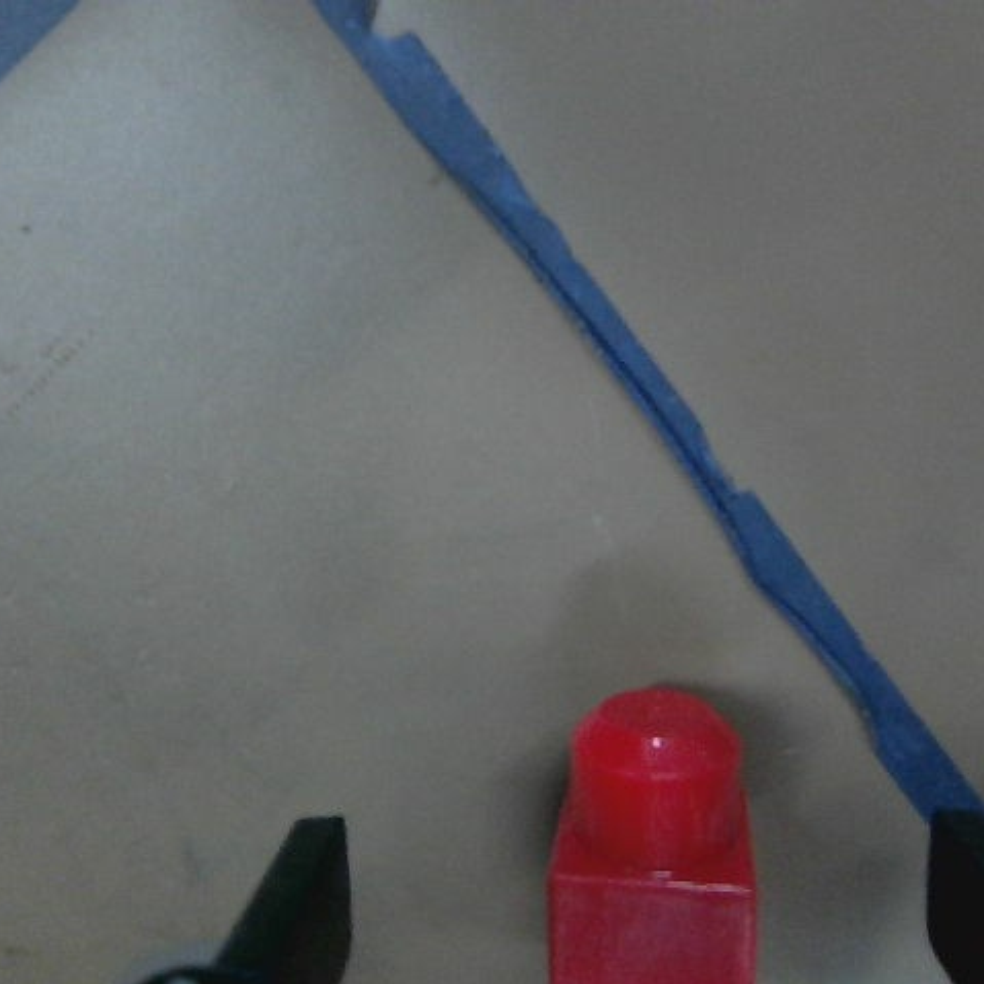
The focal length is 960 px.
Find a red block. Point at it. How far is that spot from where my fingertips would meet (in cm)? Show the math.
Where the fingertips would meet: at (633, 837), depth ≈ 16.0 cm
Red block: at (652, 863), depth ≈ 14.5 cm
Ahead = object depth − fingertip depth = 14.5 − 16.0 = -1.5 cm
Right of the fingertips ≈ 0.2 cm
Down from the fingertips ≈ -0.1 cm
Total distance = √(ahead² + right² + down²) = √((-1.5)² + 0.2² + (-0.1)²) = 1.5 cm
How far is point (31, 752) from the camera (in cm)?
18.3
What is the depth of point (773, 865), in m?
0.17
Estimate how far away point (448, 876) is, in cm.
17.9
